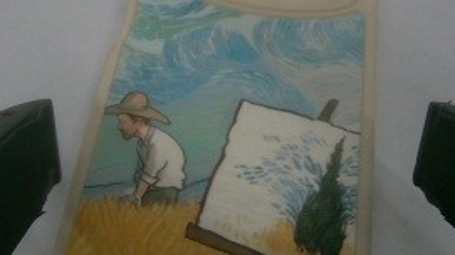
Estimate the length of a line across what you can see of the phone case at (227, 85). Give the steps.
Physical size ≈ 8.0 cm
Opposite edges: (100, 82), (372, 90)
Apparent size = √((372 - 100)² + (90 - 82)²) = 272 px
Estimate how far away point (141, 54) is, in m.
0.107
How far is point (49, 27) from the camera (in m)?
0.126
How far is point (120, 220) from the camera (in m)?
0.091
